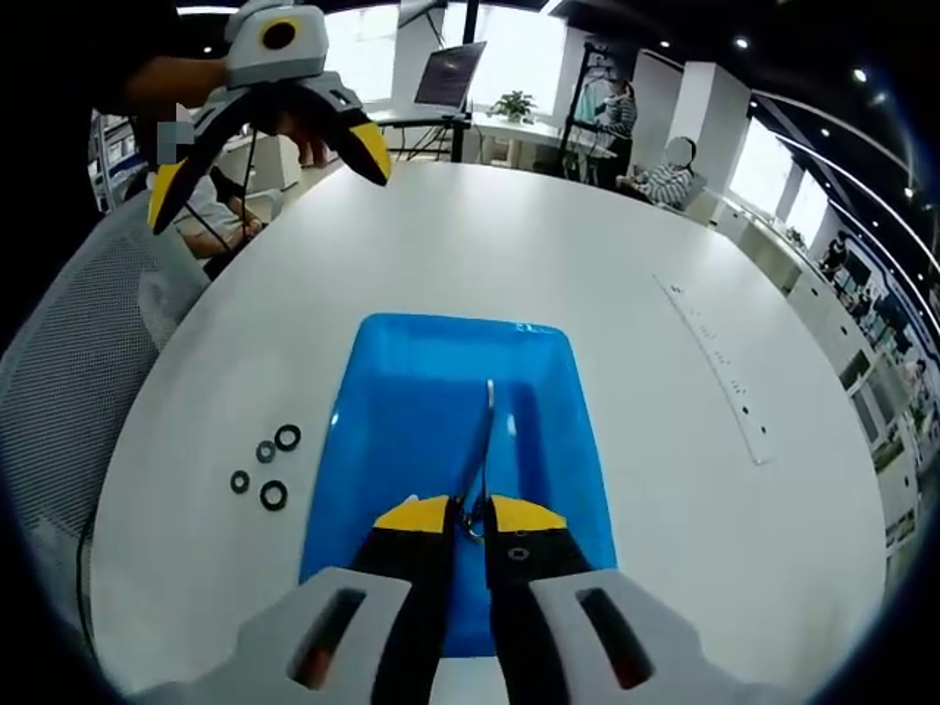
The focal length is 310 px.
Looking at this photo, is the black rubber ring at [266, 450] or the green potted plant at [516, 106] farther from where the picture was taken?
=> The green potted plant
